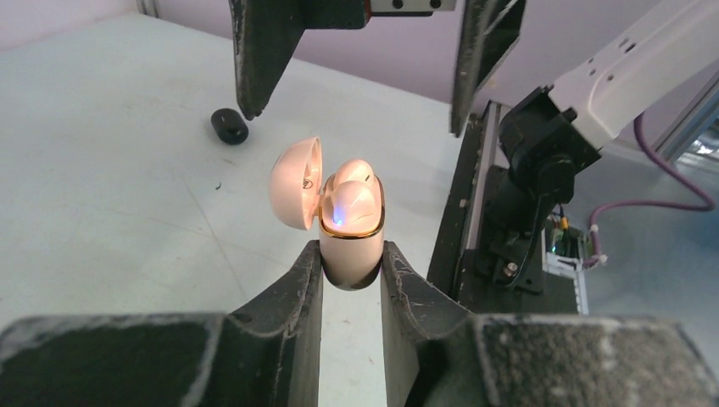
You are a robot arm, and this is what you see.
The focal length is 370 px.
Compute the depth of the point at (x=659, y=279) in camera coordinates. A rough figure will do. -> 0.41 m
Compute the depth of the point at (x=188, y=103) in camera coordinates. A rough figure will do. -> 0.53 m
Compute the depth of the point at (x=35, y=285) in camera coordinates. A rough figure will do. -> 0.30 m
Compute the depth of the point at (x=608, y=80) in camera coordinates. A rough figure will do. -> 0.30 m
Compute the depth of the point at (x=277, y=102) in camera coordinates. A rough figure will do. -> 0.56 m
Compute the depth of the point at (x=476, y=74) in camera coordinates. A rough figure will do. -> 0.14 m
